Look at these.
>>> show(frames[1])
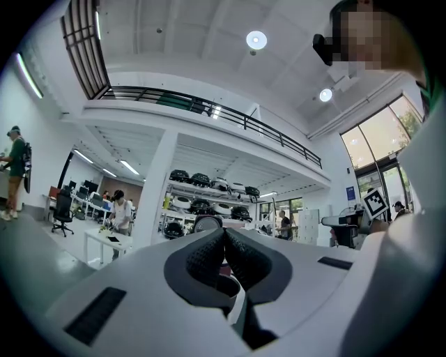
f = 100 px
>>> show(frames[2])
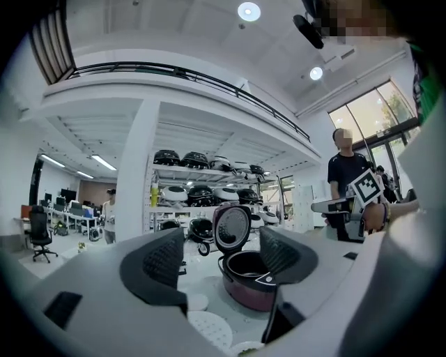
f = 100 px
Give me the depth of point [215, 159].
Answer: 1.36 m
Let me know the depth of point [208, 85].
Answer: 1.78 m
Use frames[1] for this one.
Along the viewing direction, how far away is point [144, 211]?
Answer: 1.13 m
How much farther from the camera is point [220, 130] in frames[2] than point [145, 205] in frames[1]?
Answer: 0.91 m
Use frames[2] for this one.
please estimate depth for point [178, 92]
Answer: 1.12 m
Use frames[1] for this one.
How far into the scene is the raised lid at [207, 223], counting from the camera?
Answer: 0.90 m
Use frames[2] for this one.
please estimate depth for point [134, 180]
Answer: 0.77 m
